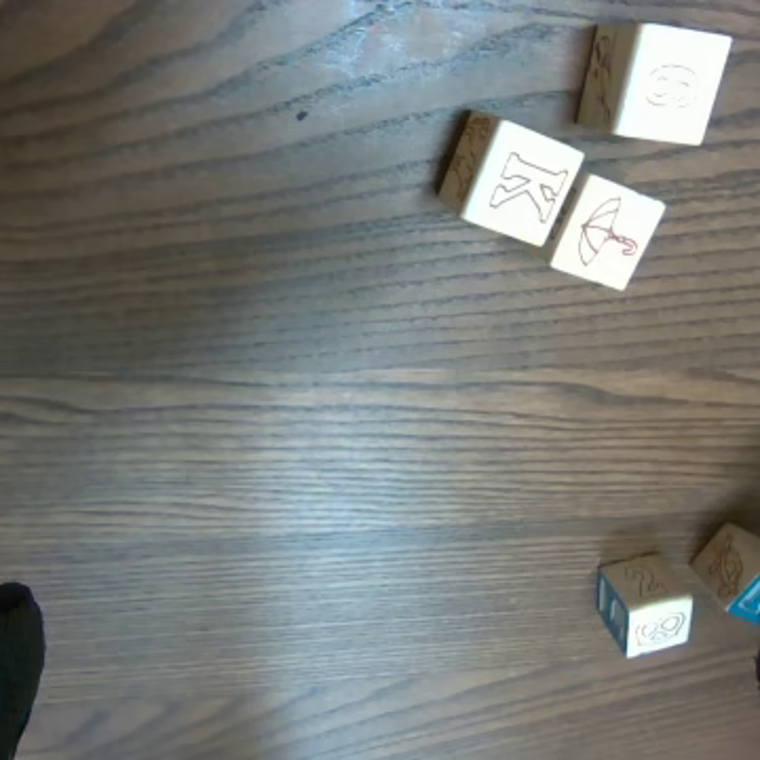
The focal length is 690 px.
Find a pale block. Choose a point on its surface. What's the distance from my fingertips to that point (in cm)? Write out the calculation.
Where the fingertips would meet: pixel (385, 624), depth ≈ 9.5 cm
Pale block: pixel (511, 167), depth ≈ 19.8 cm
Forward = object depth - fingertip depth = 19.8 - 9.5 = 10.3 cm
Right of the fingertips ≈ 3.6 cm
Down from the fingertips ≈ -9.6 cm
Straight-line distance = √(forward² + right² + down²) = √(10.3² + 3.6² + (-9.6)²) = 14.5 cm
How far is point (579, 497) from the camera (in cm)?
29.9
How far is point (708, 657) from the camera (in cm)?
36.7
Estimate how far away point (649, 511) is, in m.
0.311
